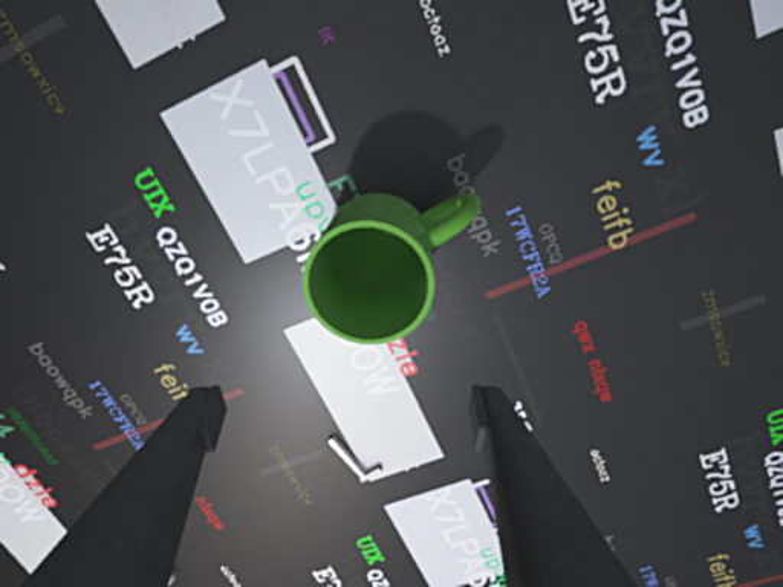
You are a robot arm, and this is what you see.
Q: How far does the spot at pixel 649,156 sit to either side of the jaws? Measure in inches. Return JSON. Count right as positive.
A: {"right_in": 6.7}
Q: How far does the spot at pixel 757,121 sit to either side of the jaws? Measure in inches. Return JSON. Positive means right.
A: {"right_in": 9.0}
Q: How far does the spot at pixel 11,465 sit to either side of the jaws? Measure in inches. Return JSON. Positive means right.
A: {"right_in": -11.7}
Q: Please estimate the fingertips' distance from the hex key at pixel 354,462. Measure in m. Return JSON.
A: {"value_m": 0.277}
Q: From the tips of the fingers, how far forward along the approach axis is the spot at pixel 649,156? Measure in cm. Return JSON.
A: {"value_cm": 20.0}
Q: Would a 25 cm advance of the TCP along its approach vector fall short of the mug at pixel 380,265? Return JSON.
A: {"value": false}
